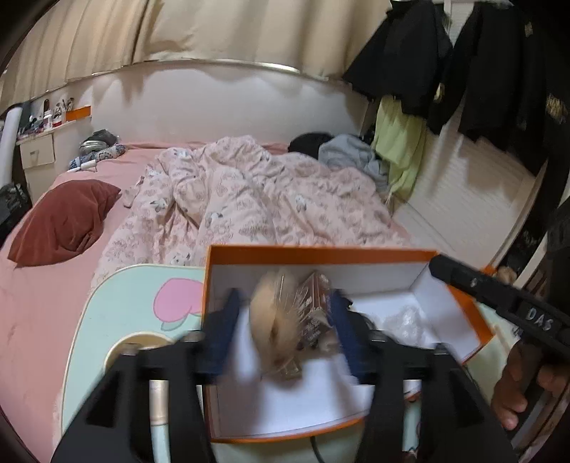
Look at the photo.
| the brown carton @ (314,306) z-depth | 15 centimeters |
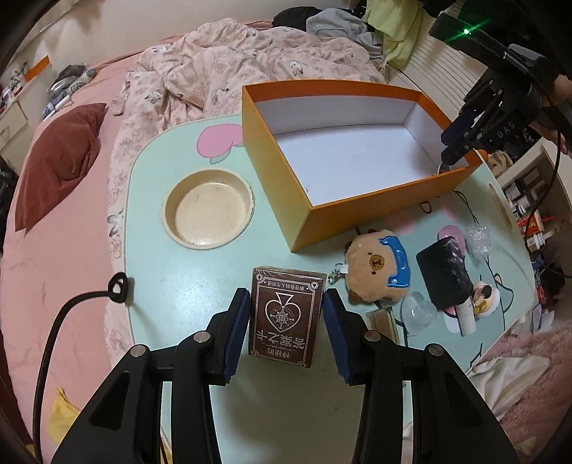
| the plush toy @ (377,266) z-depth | 14 centimeters |
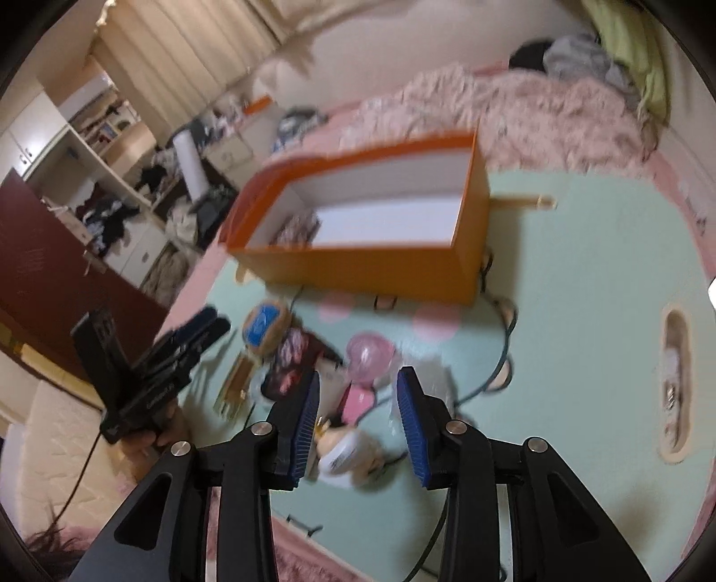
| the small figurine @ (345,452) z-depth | 12 centimeters |
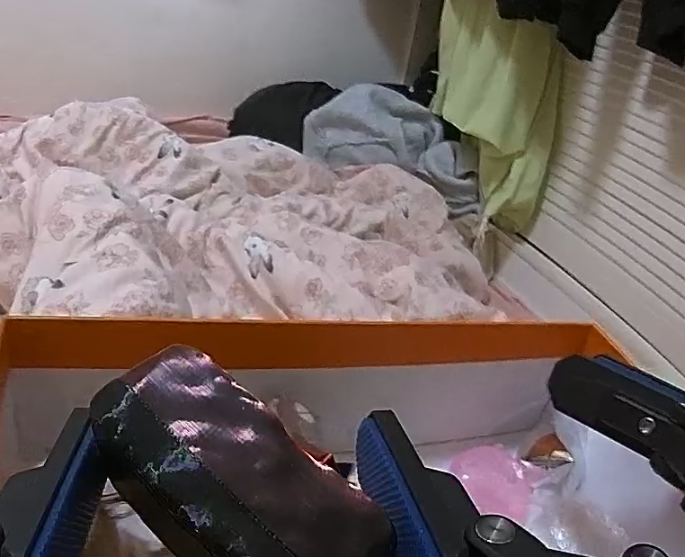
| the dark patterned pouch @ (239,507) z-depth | 8 centimeters |
